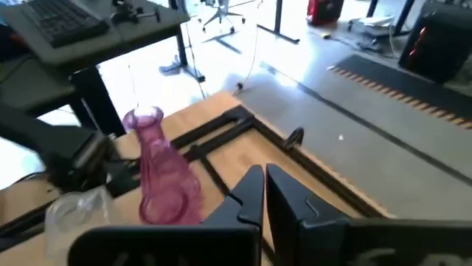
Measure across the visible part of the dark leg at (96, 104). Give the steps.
Real size ≈ 6.6 cm
Edge pixels: (88, 109), (109, 99)
Size in pixels = sqrt((109 - 88)^2 + (109 - 99)^2) = 23 px
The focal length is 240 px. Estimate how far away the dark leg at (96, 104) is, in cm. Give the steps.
Depth = focal length * real size / size in pixels = 240 * 6.6 / 23 = 68.9 cm
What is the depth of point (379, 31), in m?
2.91
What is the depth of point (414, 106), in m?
2.03
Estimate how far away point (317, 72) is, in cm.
247.4
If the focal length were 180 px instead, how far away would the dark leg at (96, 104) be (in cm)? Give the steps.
Depth = focal length * real size / size in pixels = 180 * 6.6 / 23 = 51.7 cm
